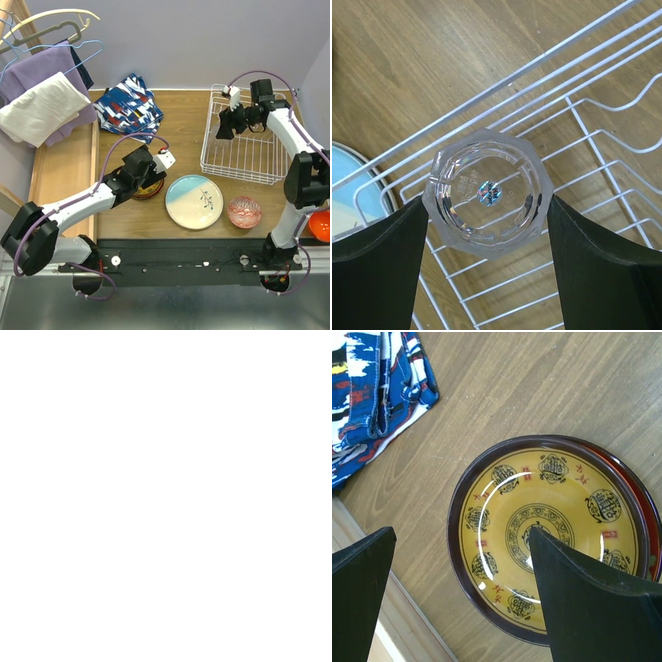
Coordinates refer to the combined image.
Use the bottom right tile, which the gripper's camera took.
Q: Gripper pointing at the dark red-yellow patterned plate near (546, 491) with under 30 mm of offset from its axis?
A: No
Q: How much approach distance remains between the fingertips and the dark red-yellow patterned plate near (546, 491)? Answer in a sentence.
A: The forward distance from the fingertips along the gripper's pointing direction to the dark red-yellow patterned plate near (546, 491) is 53 mm.
